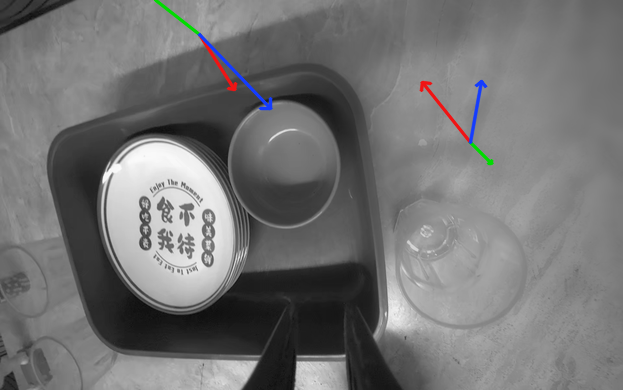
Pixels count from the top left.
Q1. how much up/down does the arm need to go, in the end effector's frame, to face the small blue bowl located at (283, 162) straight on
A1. Up: 0.1 inches.

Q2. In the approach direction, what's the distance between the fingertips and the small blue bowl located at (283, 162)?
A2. 7.0 inches.

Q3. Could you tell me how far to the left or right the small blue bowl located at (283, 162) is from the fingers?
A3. Left: 1.6 inches.

